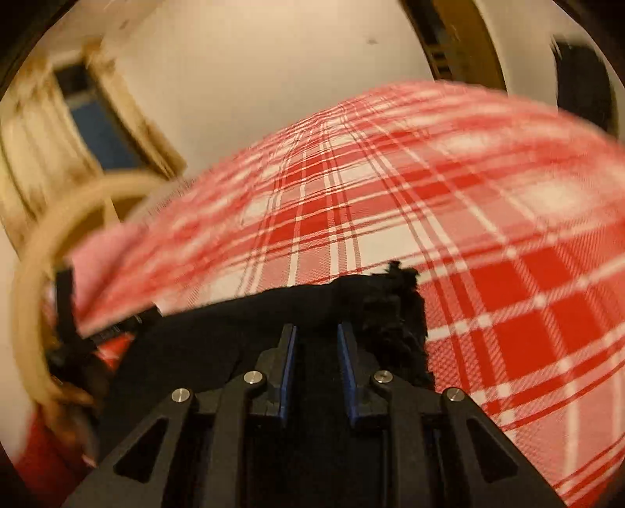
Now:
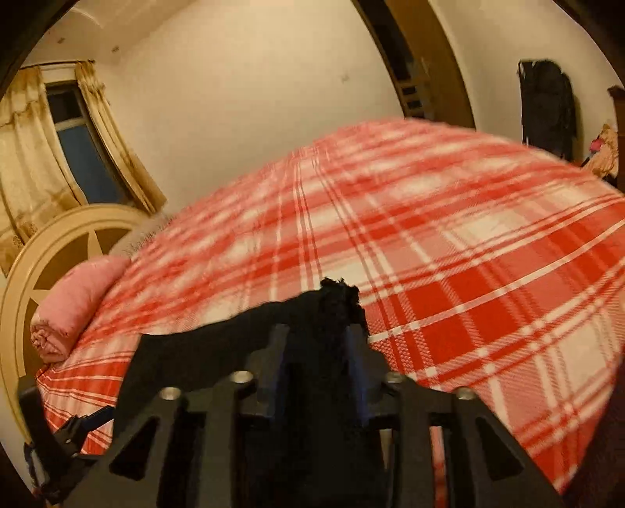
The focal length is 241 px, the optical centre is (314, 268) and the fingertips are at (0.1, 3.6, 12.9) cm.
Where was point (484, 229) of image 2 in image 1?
[553, 197]
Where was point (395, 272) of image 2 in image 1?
[455, 242]
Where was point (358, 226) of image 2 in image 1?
[399, 182]
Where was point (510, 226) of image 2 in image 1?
[581, 198]
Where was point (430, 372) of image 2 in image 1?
[503, 391]
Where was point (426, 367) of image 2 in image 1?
[499, 384]
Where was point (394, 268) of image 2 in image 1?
[453, 237]
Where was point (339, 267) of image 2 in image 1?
[380, 231]
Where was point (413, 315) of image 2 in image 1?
[482, 305]
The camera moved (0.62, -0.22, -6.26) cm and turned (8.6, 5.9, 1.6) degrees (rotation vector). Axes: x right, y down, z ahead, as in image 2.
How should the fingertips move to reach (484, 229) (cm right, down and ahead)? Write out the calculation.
Match in image 1: (553, 197)
Lens distortion: too large to triangulate
Depth by eye ≈ 21.7 cm
Right of the camera ≈ 19.1 cm
Down from the camera ≈ -4.4 cm
Offset = (right, down, depth) - fingertips = (19.1, -4.4, 21.7) - (0.1, 3.6, 12.9) = (19.0, -8.0, 8.8) cm
Between the fingers? no
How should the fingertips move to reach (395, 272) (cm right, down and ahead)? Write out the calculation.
Match in image 1: (455, 242)
Lens distortion: too large to triangulate
Depth by eye ≈ 22.9 cm
Right of the camera ≈ 8.1 cm
Down from the camera ≈ 0.3 cm
Offset = (right, down, depth) - fingertips = (8.1, 0.3, 22.9) - (0.1, 3.6, 12.9) = (8.0, -3.3, 10.0) cm
Between the fingers? no
